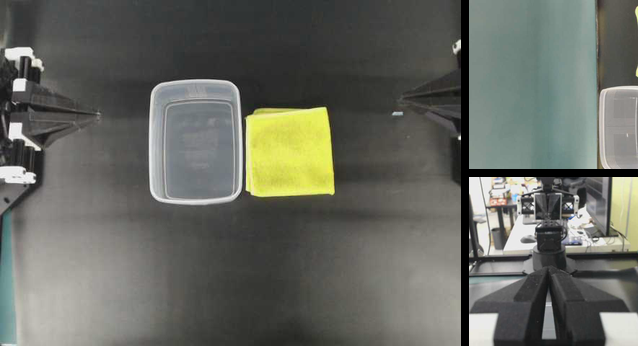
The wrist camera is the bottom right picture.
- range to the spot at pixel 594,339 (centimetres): 6.9
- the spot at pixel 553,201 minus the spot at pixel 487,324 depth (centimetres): 45.8
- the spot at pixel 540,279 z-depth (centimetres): 11.8
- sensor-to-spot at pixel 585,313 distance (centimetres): 7.9
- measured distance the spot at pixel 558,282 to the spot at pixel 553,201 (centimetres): 44.6
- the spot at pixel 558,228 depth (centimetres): 65.7
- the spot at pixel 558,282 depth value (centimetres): 11.2
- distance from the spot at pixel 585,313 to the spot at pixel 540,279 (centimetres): 4.4
